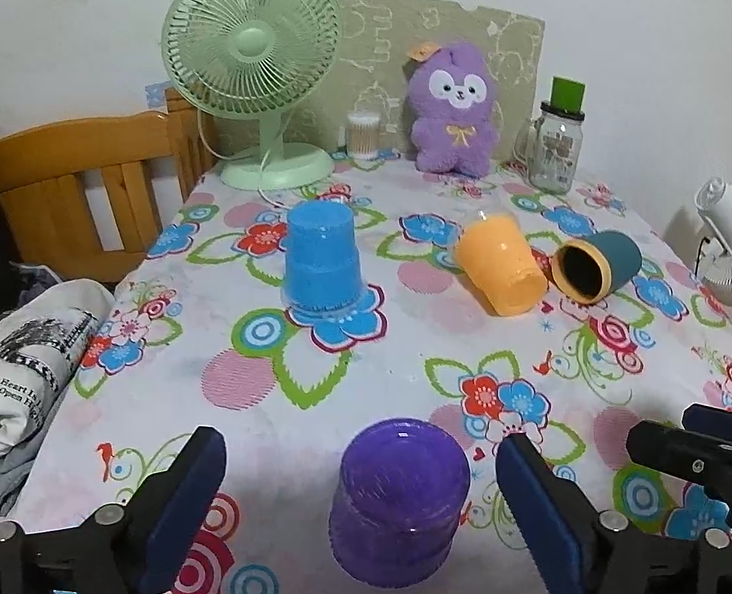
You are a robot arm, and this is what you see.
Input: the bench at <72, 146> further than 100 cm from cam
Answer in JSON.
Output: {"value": false}
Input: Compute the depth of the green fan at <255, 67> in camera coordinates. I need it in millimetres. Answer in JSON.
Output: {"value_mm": 408}
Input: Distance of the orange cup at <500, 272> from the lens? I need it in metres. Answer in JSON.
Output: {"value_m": 0.329}
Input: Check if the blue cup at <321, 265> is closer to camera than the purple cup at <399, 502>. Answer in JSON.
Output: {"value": false}
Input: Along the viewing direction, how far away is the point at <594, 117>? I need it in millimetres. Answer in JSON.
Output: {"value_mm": 649}
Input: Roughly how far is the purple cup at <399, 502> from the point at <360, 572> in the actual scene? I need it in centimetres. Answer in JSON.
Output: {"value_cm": 6.7}
